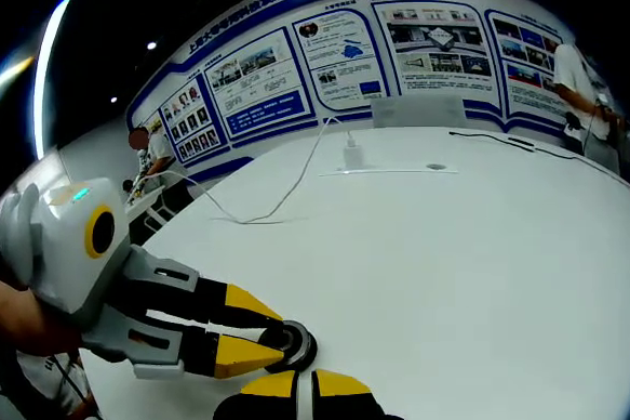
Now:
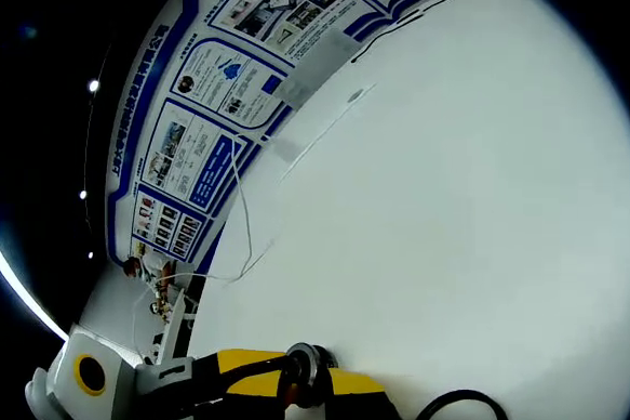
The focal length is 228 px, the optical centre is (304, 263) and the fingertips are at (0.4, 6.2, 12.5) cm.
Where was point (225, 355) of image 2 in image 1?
[233, 291]
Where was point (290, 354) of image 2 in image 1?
[286, 324]
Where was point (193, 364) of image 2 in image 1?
[198, 280]
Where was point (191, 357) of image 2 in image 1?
[195, 271]
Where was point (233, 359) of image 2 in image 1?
[240, 299]
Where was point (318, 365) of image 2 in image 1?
[307, 350]
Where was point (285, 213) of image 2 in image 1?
[324, 208]
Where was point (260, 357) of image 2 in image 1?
[262, 310]
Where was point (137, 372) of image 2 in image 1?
[132, 253]
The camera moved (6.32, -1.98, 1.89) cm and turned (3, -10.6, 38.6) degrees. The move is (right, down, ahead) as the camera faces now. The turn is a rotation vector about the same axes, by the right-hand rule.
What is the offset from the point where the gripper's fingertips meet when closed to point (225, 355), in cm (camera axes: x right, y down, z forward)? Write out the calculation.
In image 1: (233, 291)
Lens distortion: too large to triangulate
Estimated depth ≈ 14.2 cm
Right of the camera ≈ -5.5 cm
Down from the camera ≈ 6.4 cm
Offset = (right, down, depth) - fingertips = (-5.5, 6.4, 14.2) - (0.4, 6.2, 12.5) = (-5.9, 0.2, 1.7) cm
Between the fingers? no
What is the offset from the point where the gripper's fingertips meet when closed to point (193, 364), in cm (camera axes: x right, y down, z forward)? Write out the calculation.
In image 1: (198, 280)
Lens distortion: too large to triangulate
Estimated depth ≈ 14.0 cm
Right of the camera ≈ -8.0 cm
Down from the camera ≈ 7.3 cm
Offset = (right, down, depth) - fingertips = (-8.0, 7.3, 14.0) - (0.4, 6.2, 12.5) = (-8.4, 1.1, 1.5) cm
Between the fingers? no
